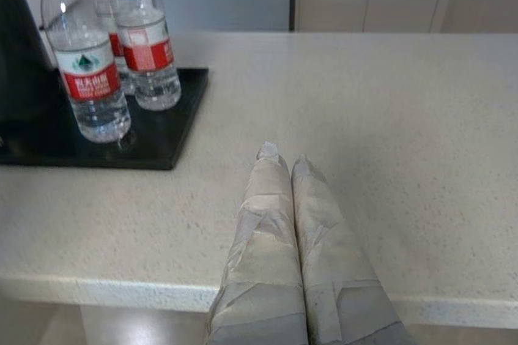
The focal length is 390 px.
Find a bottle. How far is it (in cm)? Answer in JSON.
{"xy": [148, 23], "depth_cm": 46.0}
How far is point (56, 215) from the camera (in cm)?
37.9
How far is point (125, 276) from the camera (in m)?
0.33
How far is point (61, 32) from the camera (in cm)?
40.6
